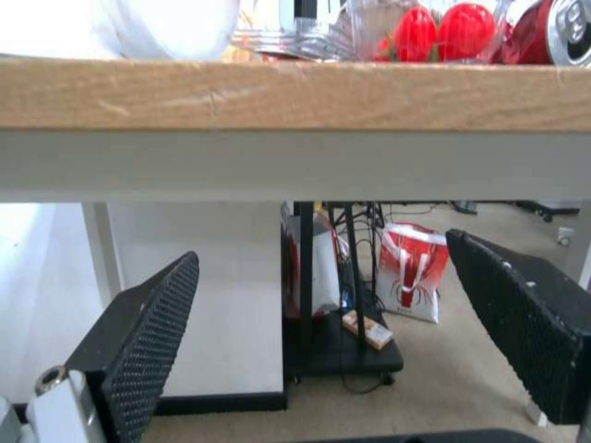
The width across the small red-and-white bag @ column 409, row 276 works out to 27 cm.
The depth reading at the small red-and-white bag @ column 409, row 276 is 129 cm.
